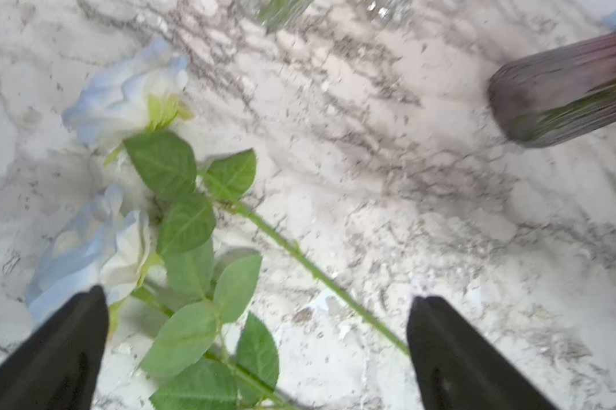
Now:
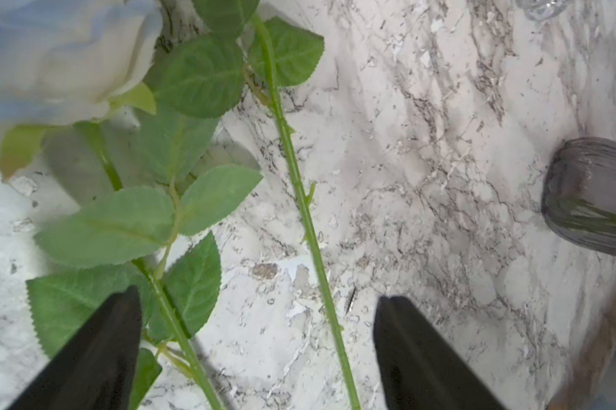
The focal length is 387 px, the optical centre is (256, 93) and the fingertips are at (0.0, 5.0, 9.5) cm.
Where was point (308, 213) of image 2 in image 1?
[309, 260]
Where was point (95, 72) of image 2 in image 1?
[126, 261]
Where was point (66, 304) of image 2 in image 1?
[178, 403]
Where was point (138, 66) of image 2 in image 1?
[146, 244]
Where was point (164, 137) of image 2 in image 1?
[183, 271]
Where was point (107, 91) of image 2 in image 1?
[137, 267]
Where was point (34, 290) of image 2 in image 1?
[156, 404]
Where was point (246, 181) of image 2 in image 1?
[252, 265]
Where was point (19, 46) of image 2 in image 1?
[89, 274]
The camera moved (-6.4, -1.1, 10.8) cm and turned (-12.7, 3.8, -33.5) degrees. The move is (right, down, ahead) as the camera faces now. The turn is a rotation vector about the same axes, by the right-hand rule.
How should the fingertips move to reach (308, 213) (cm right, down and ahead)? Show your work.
In image 1: (309, 260)
Lens distortion: small, but non-square pixels can throw off triangulation
Depth: about 21.0 cm
Right of the camera: about 2.8 cm
Down from the camera: about 6.1 cm
Offset = (right, down, depth) - fingertips = (2.8, 6.1, 21.0) - (0.0, 5.0, 9.5) = (2.8, 1.1, 11.5) cm
If I closed now, would that point be between the fingertips? no
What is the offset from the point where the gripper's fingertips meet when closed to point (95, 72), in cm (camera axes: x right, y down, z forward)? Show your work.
In image 1: (126, 261)
Lens distortion: small, but non-square pixels can throw off triangulation
Depth: about 9.9 cm
Right of the camera = (x - centre x) * depth / focal length = (95 - 256) * 9.9 / 387 = -4.1 cm
Down from the camera = (y - centre y) * depth / focal length = (72 - 93) * 9.9 / 387 = -0.5 cm
Offset = (right, down, depth) - fingertips = (-4.1, -0.5, 9.9) - (0.0, 5.0, 9.5) = (-4.1, -5.5, 0.4) cm
If I closed now, would that point be between the fingertips? no
